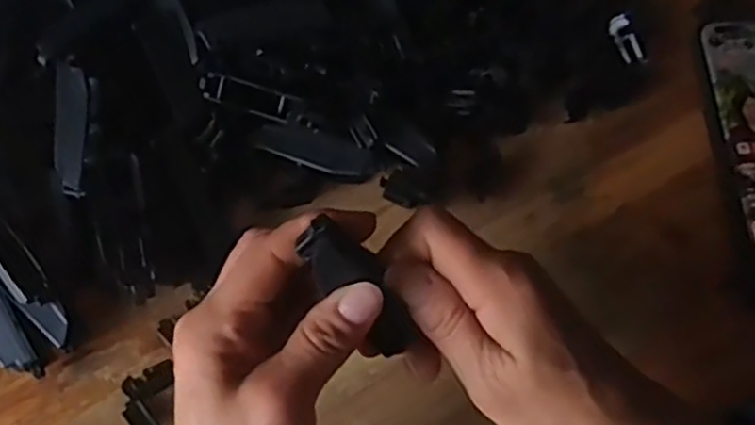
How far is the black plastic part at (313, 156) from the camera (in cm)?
37.8
